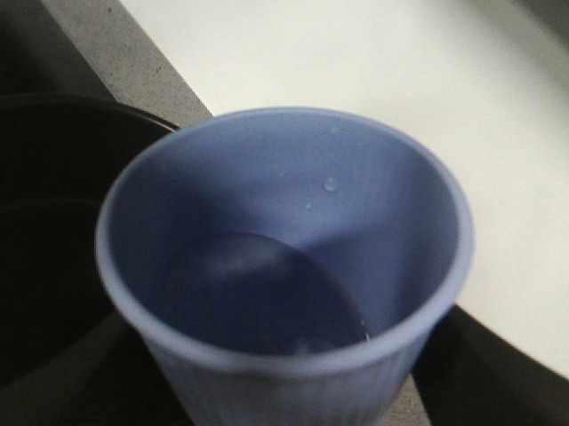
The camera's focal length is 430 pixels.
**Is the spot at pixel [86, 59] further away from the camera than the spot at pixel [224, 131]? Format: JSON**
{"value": true}

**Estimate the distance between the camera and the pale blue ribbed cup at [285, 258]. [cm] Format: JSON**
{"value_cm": 14.5}

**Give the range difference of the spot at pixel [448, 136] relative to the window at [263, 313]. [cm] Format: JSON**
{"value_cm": null}

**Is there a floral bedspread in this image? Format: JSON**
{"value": false}

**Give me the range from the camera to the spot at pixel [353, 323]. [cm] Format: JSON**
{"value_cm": 14.0}

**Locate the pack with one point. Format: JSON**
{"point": null}

